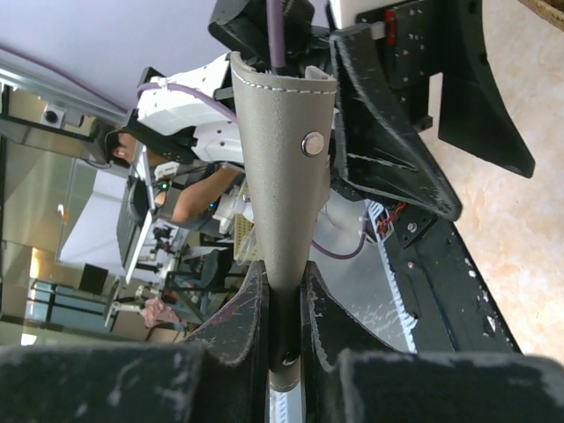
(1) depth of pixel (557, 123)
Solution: The depth is 380 mm.
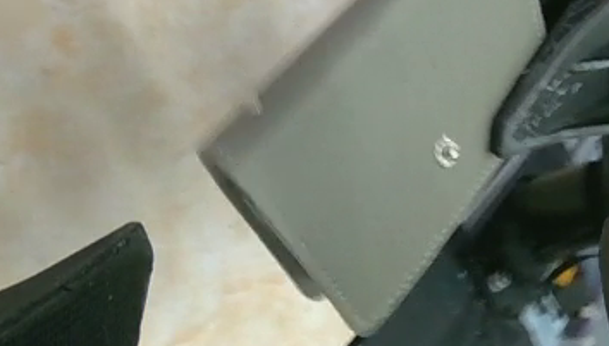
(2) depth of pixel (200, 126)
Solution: The depth is 382 mm.
